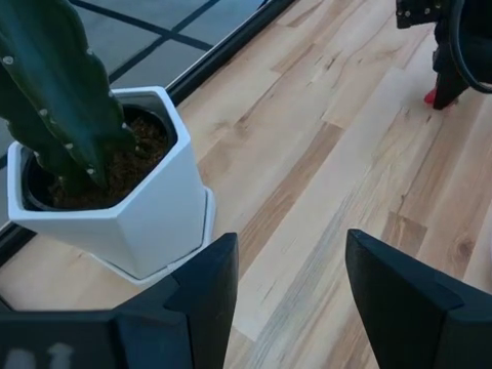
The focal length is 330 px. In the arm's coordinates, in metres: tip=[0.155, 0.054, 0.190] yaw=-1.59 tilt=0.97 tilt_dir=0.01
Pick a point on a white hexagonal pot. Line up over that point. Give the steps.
White hexagonal pot: at (144, 235)
Spot straight below the gripper: (283, 355)
Gap right in the picture ≈ -0.102 m
Gap up in the picture ≈ 0.066 m
Picture right, in the arm's axes = (cos(yaw), sin(yaw)) = (cos(-1.59), sin(-1.59)) = (-0.019, -1.000)
Picture up, in the arm's axes = (-sin(yaw), cos(yaw)) = (1.000, -0.019)
Move = gap right × picture right + gap up × picture up = -0.102 × (-0.019, -1.000) + 0.066 × (1.000, -0.019) = (0.068, 0.101) m
Target = tip + move = (0.155, 0.054) + (0.068, 0.101) = (0.223, 0.155) m
Length of the move = √(0.068² + 0.101²) = 0.122 m
Lined up before the move (within 0.02 m)? 0.122 ≥ 0.02, so no
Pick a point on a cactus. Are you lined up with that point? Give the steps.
Cactus: at (32, 31)
Spot straight below the gripper: (283, 355)
Gap right in the picture ≈ -0.121 m
Gap up in the picture ≈ 0.107 m
Picture right, in the arm's axes = (cos(yaw), sin(yaw)) = (cos(-1.59), sin(-1.59)) = (-0.019, -1.000)
Picture up, in the arm's axes = (-sin(yaw), cos(yaw)) = (1.000, -0.019)
Move = gap right × picture right + gap up × picture up = -0.121 × (-0.019, -1.000) + 0.107 × (1.000, -0.019) = (0.109, 0.119) m
Target = tip + move = (0.155, 0.054) + (0.109, 0.119) = (0.264, 0.173) m
Length of the move = √(0.109² + 0.119²) = 0.161 m
Lined up (within 0.02 m)? 0.161 ≥ 0.02, so no
